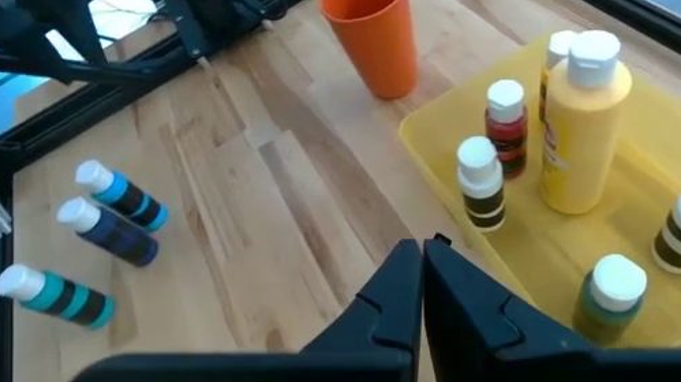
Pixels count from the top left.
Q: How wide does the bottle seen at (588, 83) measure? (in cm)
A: 4.7cm
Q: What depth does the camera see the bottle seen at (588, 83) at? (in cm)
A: 26.1cm
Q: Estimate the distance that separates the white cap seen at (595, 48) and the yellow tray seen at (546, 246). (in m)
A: 0.174m
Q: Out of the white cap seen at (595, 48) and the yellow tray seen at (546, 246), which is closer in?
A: the white cap
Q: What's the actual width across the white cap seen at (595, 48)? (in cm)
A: 2.5cm
